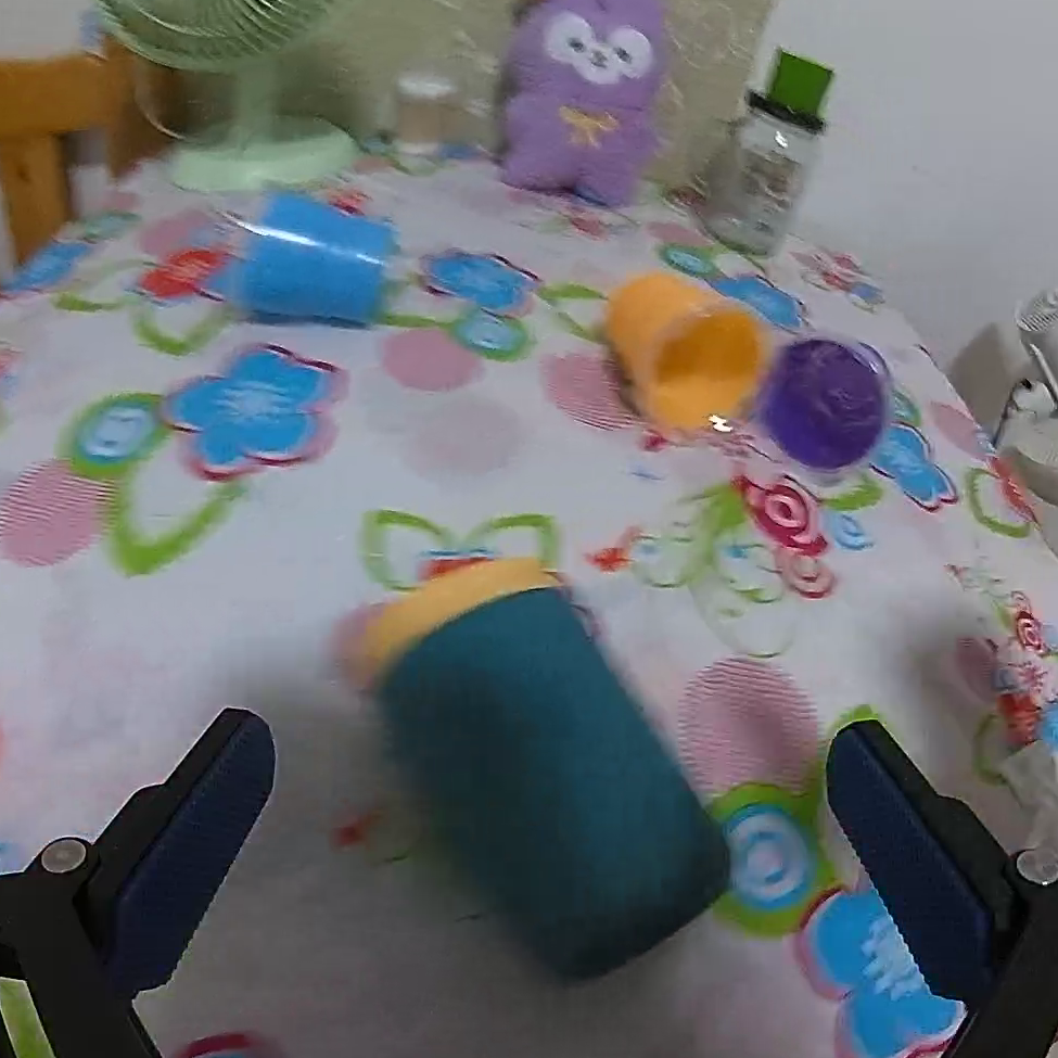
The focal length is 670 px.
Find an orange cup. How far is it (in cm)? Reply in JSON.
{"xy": [687, 365], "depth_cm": 35.8}
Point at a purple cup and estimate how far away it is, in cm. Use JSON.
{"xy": [828, 403], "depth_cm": 34.5}
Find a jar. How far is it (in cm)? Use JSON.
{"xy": [768, 175], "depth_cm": 48.5}
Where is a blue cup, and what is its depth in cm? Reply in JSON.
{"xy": [313, 272], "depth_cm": 30.0}
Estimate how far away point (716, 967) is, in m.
0.17
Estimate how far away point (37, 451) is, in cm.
23.9
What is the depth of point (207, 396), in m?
0.28
